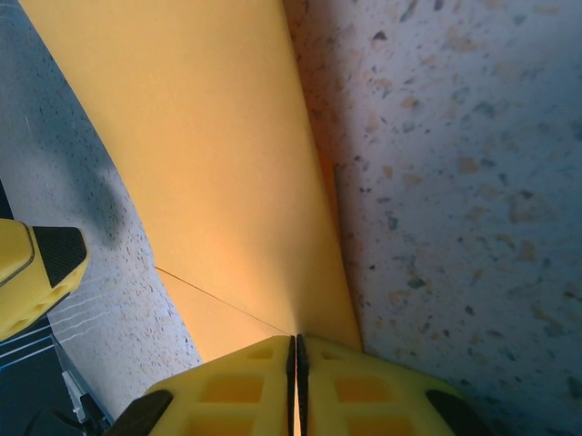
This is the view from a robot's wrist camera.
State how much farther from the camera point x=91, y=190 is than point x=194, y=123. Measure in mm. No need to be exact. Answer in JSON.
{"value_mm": 103}
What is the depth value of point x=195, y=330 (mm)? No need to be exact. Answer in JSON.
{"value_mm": 143}
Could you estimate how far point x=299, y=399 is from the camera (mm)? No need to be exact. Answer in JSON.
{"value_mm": 83}
